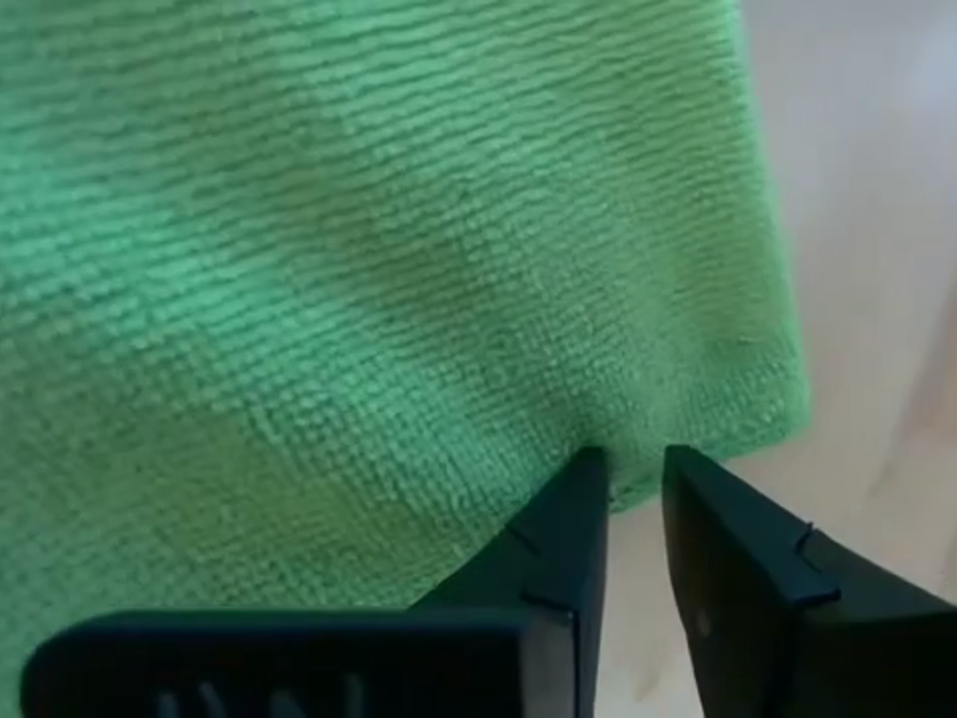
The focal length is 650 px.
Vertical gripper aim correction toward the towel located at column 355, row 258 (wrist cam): up
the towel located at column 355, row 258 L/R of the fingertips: left
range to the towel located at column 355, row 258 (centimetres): 9
